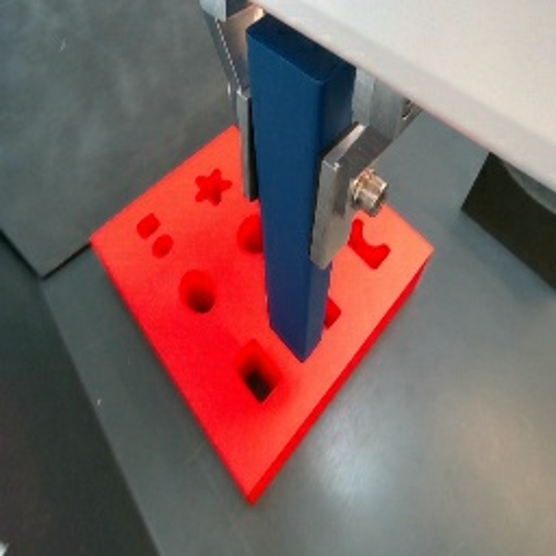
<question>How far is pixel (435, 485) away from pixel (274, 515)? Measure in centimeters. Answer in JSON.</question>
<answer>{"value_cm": 13.2}</answer>
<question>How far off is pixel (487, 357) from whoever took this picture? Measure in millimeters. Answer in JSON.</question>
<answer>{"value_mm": 321}</answer>
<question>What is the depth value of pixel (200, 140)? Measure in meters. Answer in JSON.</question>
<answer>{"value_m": 0.420}</answer>
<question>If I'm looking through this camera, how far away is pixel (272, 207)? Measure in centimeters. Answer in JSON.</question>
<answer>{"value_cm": 14.6}</answer>
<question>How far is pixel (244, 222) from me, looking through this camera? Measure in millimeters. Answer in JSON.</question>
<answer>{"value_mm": 328}</answer>
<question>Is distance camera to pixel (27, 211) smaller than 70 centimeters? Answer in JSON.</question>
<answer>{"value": true}</answer>
